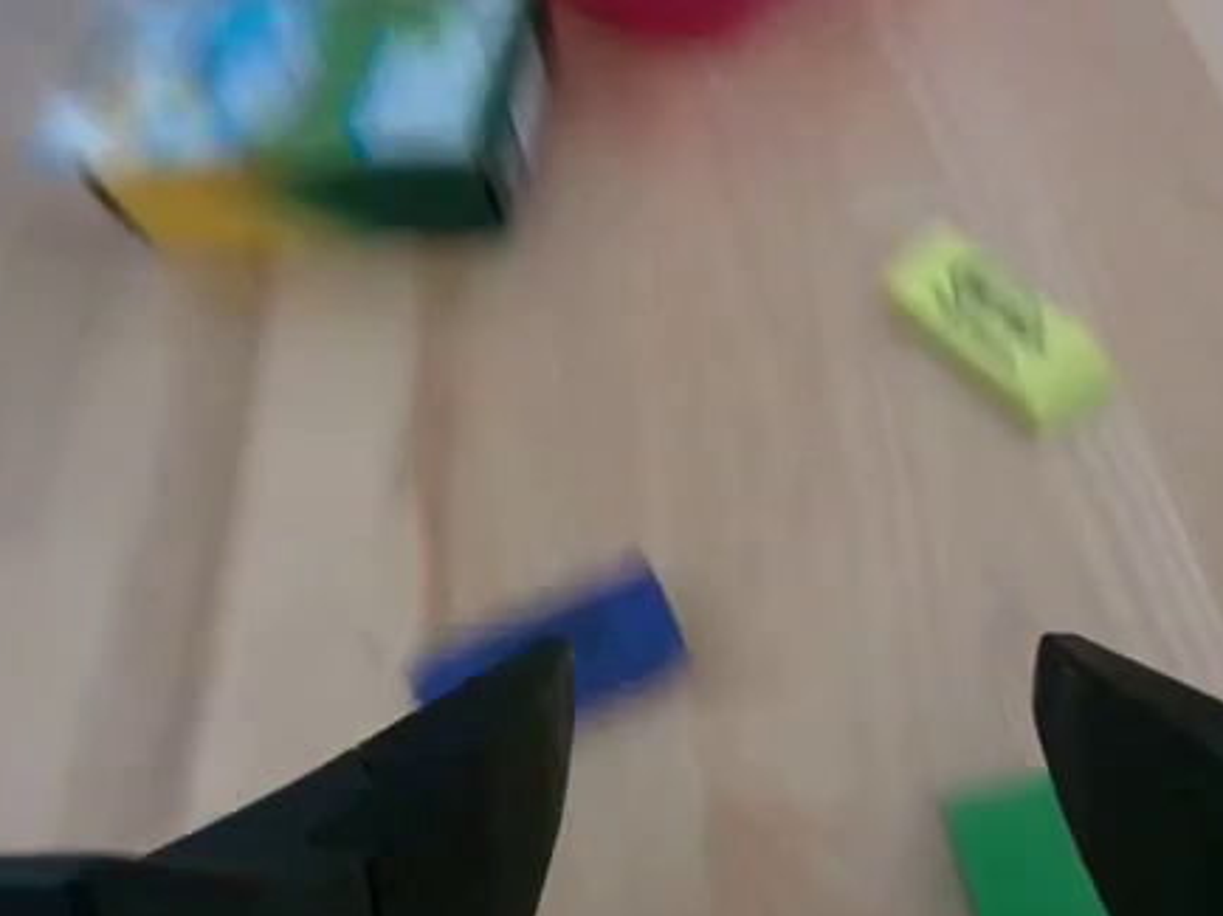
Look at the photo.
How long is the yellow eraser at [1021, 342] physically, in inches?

I make the yellow eraser at [1021, 342] about 2.0 in.

